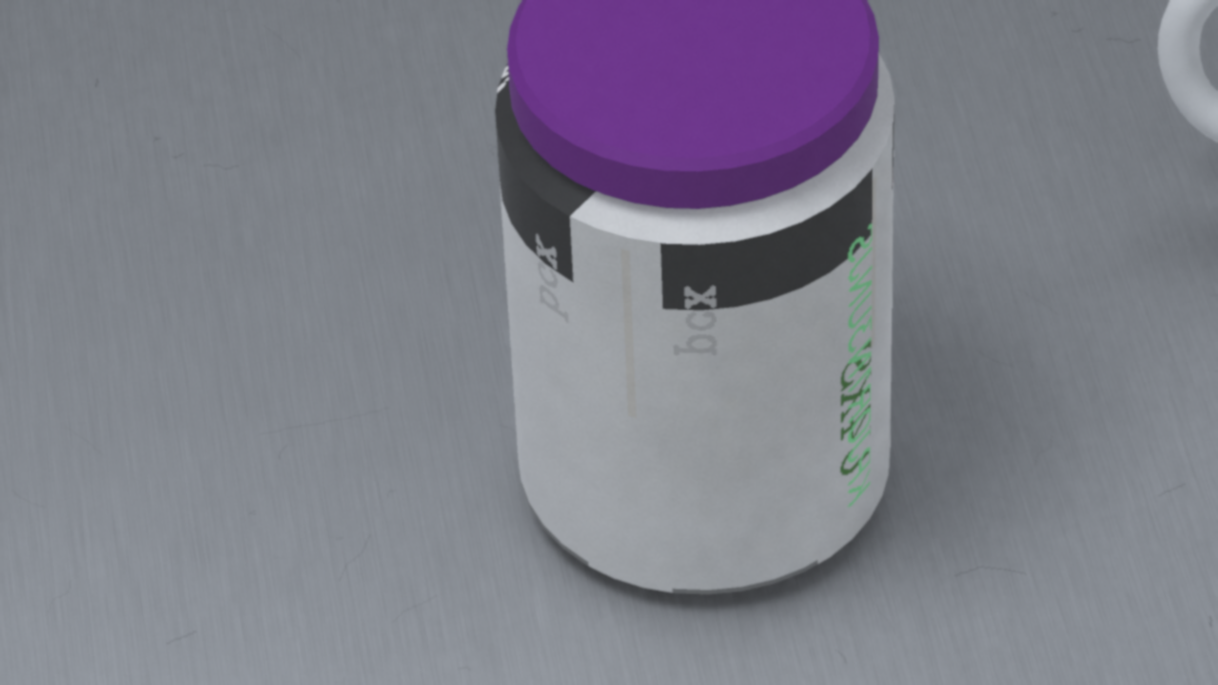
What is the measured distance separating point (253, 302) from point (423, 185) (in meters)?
0.057

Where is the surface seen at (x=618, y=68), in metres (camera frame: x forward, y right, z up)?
(1.037, 0.002, 0.059)

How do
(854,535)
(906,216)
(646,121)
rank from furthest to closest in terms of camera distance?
1. (906,216)
2. (854,535)
3. (646,121)

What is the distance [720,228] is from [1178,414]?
17.1 centimetres

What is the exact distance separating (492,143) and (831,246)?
0.199m

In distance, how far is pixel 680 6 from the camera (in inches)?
41.37

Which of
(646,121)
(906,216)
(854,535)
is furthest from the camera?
(906,216)

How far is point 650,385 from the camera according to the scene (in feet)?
3.481

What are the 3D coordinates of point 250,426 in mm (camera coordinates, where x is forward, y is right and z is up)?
(1158, -86, -20)

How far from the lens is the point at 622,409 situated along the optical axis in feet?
3.509

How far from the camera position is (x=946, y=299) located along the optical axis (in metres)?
1.180

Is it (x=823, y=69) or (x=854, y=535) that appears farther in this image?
(x=854, y=535)

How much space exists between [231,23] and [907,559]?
0.254 meters

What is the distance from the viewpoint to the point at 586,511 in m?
1.102

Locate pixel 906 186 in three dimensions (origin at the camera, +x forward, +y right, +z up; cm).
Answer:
(120.8, 7.4, 3.9)

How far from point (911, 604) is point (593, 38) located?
6.30 inches

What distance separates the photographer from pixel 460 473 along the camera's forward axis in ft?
3.757

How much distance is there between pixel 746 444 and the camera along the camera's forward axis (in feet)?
3.523

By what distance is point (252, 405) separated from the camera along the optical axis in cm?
116.3

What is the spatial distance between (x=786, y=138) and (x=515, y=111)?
6.3 cm

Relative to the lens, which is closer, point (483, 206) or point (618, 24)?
point (618, 24)

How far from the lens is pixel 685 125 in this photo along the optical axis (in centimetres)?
102.4

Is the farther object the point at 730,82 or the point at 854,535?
the point at 854,535
